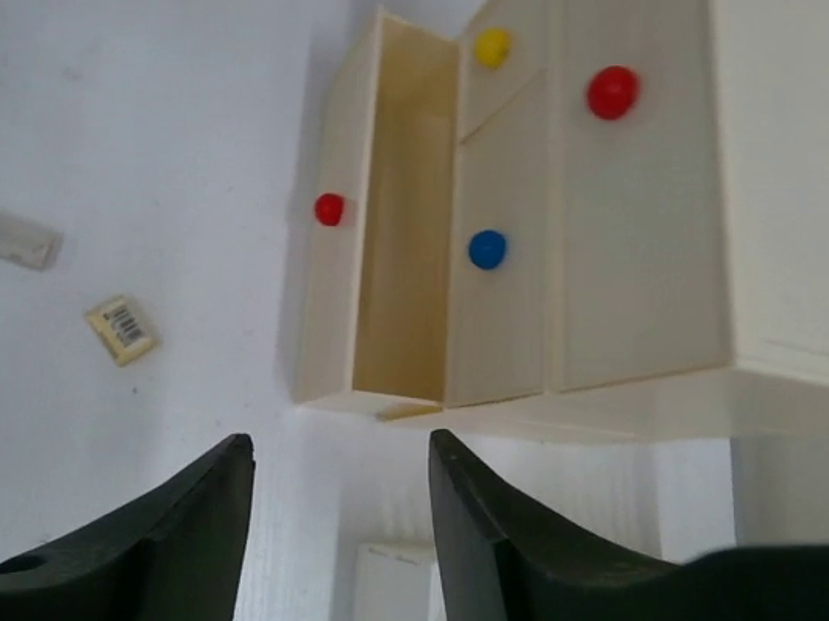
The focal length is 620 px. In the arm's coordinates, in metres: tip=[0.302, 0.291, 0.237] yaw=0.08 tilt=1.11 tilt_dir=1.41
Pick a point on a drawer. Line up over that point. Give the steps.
Drawer: pixel (512, 11)
Where the gripper would land: (184, 468)
Error right in the picture ≈ 0.130 m
Error up in the picture ≈ 0.228 m
Picture right, in the arm's axes = (cos(yaw), sin(yaw)) = (cos(0.08), sin(0.08)) = (0.997, 0.080)
Picture up, in the arm's axes = (-sin(yaw), cos(yaw)) = (-0.080, 0.997)
Move = error right × picture right + error up × picture up = 0.130 × (0.997, 0.080) + 0.228 × (-0.080, 0.997) = (0.111, 0.238) m
Target = tip + move = (0.302, 0.291) + (0.111, 0.238) = (0.413, 0.529) m
Distance to move = √(0.111² + 0.238²) = 0.263 m
Lined up before moving (within 0.02 m)? 0.263 ≥ 0.02, so no
